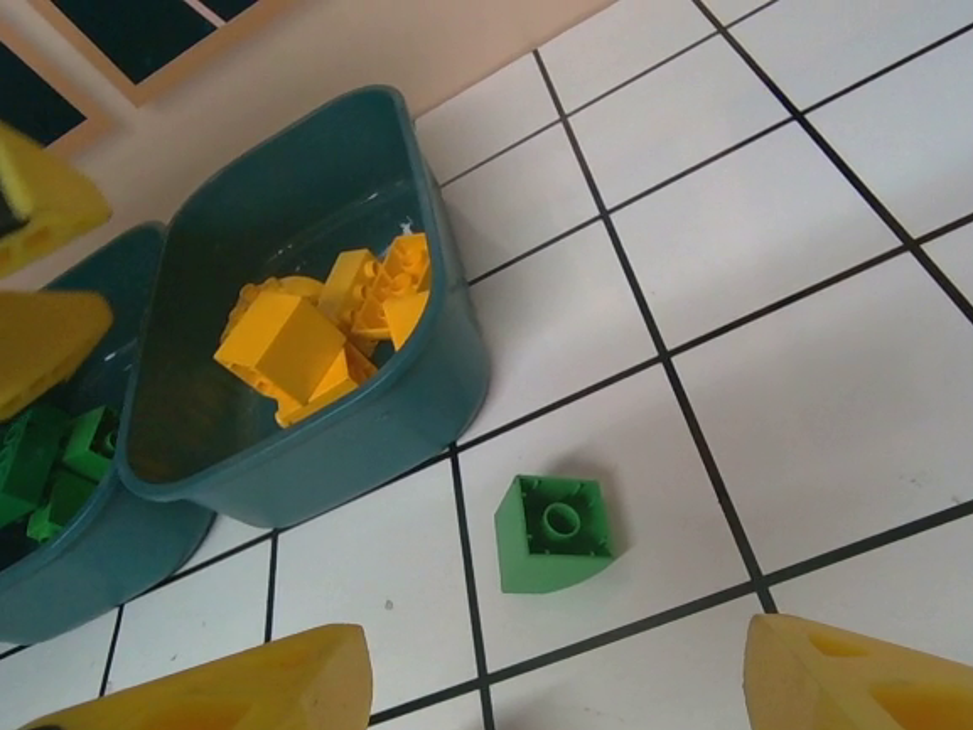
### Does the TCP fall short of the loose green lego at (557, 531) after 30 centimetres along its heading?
no

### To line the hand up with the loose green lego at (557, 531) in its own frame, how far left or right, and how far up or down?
right: 0.4 centimetres / down: 7.0 centimetres

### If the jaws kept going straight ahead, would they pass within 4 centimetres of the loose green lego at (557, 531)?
no

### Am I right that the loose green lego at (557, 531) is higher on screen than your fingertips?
yes

